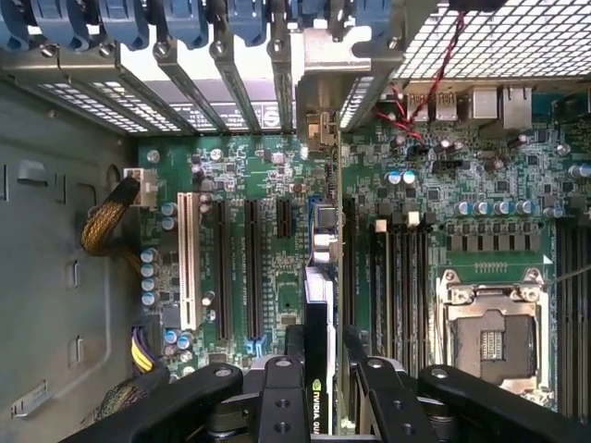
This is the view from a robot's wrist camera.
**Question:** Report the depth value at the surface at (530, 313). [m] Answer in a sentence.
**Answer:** Seen from the camera, the surface at (530, 313) lies at a depth of 0.235 metres.

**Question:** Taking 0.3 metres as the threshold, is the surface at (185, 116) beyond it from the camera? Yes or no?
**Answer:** no

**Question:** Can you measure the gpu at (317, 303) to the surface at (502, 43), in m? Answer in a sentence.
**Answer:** The estimated distance from the surface at (502, 43) to the gpu at (317, 303) is 0.139 metres.

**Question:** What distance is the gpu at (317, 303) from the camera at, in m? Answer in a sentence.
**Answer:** From the lens, the gpu at (317, 303) is about 0.142 metres away.

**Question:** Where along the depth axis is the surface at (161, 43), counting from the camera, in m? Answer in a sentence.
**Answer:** The surface at (161, 43) is at a depth of 0.126 metres.

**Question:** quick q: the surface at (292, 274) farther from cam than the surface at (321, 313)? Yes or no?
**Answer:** yes

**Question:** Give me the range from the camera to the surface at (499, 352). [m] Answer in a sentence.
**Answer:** The estimated depth of the surface at (499, 352) from the camera is 0.239 metres.

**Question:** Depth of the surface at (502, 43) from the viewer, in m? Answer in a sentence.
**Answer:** The z-distance from the camera to the surface at (502, 43) is 0.160 metres.

